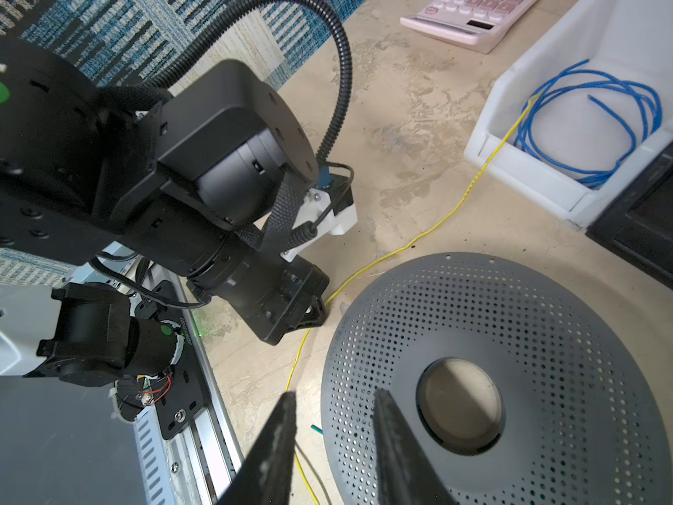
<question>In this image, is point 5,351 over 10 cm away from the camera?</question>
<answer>yes</answer>
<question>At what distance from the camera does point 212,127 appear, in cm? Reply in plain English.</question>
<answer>About 12.0 cm from the camera.</answer>
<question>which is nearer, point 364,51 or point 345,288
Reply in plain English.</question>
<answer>It looks like point 345,288 is nearer.</answer>
